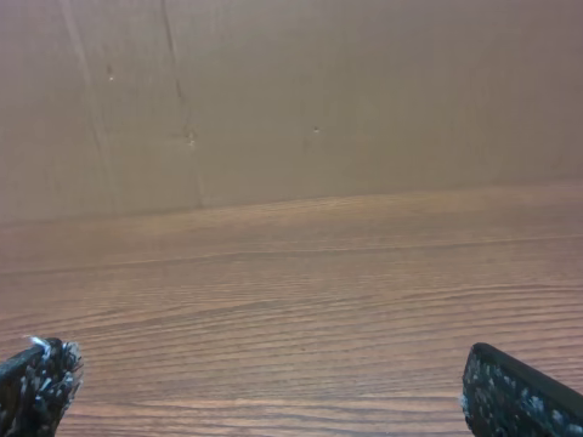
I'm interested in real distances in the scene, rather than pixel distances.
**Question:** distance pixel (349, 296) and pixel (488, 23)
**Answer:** 40.3 cm

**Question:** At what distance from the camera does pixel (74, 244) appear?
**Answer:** 56.6 cm

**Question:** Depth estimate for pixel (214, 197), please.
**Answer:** 63.4 cm

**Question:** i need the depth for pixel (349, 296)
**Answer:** 40.1 cm

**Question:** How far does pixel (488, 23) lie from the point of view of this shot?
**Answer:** 51.7 cm

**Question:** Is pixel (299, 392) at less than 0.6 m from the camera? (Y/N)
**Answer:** Y

